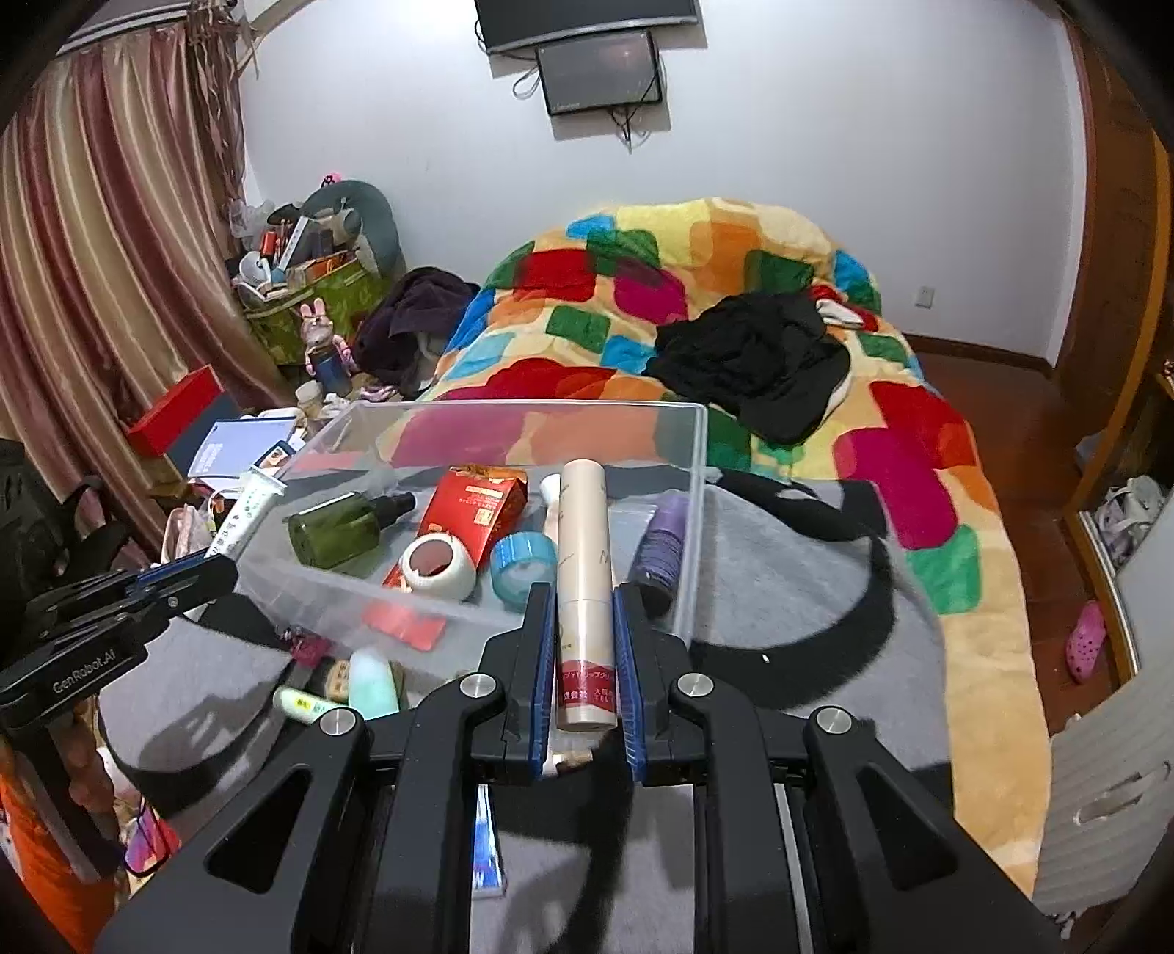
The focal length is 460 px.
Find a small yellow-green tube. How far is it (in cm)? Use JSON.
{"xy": [304, 707], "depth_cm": 18.3}
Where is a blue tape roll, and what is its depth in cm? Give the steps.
Pixel: (522, 566)
Edges: (493, 594), (549, 537)
Size in the image = √((549 - 493)² + (594 - 537)²) = 80 px
Physical size ≈ 4.1 cm
Depth = focal length × physical size / size in the image = 460 × 4.1 / 80 = 23.6 cm
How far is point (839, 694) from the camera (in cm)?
17.3
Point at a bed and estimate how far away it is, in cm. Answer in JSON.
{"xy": [916, 470], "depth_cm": 41.4}
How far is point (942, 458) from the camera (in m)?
0.432
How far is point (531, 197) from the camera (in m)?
1.462
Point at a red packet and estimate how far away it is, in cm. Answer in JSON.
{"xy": [477, 514], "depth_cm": 27.6}
